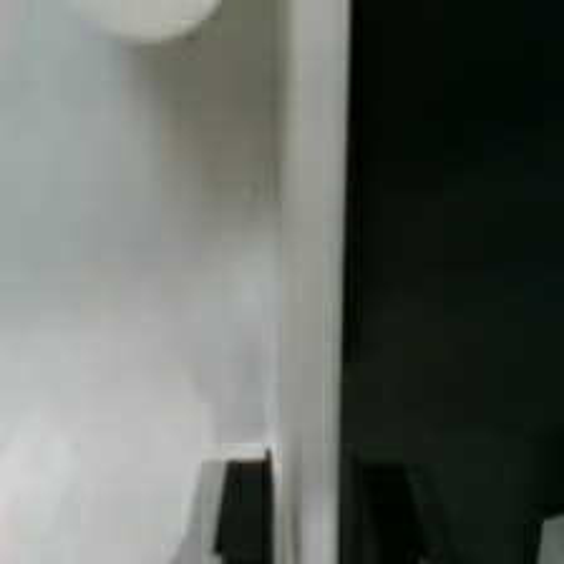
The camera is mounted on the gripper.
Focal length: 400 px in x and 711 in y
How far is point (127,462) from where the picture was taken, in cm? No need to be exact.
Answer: Approx. 11 cm.
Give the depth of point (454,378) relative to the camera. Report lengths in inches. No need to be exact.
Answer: Approx. 4 in.
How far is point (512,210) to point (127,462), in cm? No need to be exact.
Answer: Approx. 11 cm.
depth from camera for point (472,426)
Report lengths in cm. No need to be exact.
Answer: Approx. 11 cm.
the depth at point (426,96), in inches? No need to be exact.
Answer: Approx. 4 in.
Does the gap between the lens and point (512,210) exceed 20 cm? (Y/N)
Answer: N.
